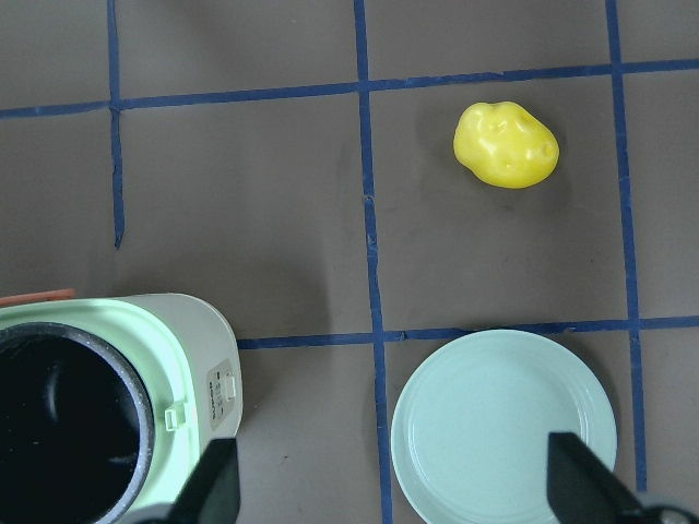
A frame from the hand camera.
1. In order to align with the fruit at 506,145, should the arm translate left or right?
right
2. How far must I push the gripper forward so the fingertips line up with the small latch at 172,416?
~14.5cm
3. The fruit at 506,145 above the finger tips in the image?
yes
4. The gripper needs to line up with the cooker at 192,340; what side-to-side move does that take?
left by 12.4cm
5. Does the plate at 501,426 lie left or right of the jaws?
right
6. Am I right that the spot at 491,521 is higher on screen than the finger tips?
no
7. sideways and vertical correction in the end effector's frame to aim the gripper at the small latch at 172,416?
left by 12.3cm and down by 5.0cm
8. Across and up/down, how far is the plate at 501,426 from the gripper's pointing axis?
right by 12.6cm and down by 12.2cm
